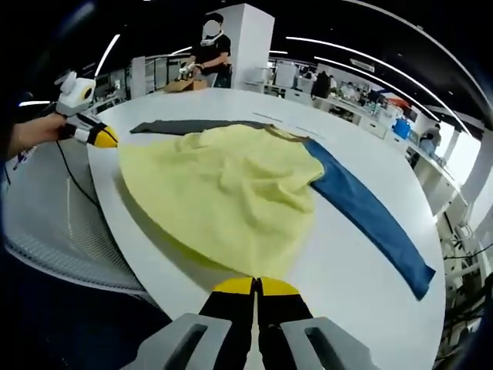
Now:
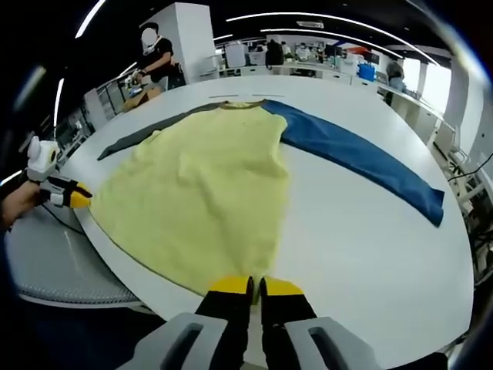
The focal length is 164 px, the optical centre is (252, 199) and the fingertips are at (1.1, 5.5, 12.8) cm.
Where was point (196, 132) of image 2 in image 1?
[241, 147]
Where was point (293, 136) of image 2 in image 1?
[325, 185]
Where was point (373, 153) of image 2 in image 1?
[388, 222]
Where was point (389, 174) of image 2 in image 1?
[394, 245]
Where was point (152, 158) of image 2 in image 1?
[196, 155]
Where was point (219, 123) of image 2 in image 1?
[262, 146]
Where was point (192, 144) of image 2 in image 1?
[237, 157]
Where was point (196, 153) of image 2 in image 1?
[239, 166]
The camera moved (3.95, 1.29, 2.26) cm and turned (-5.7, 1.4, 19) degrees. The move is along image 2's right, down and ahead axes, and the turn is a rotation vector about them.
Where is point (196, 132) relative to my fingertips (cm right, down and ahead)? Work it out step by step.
Same point in image 1: (241, 147)
Lens distortion: too large to triangulate
Depth ≈ 26.9 cm
Right of the camera ≈ -10.3 cm
Down from the camera ≈ -12.2 cm
Offset = (right, down, depth) - fingertips = (-10.3, -12.2, 26.9) - (1.1, 5.5, 12.8) = (-11.4, -17.7, 14.1) cm
Would closing now pinch that exact spot? no
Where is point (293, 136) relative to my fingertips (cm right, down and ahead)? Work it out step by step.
Same point in image 1: (325, 185)
Lens distortion: too large to triangulate
Depth ≈ 24.3 cm
Right of the camera ≈ 6.4 cm
Down from the camera ≈ -10.2 cm
Offset = (right, down, depth) - fingertips = (6.4, -10.2, 24.3) - (1.1, 5.5, 12.8) = (5.3, -15.7, 11.5) cm
Would closing now pinch that exact spot? no
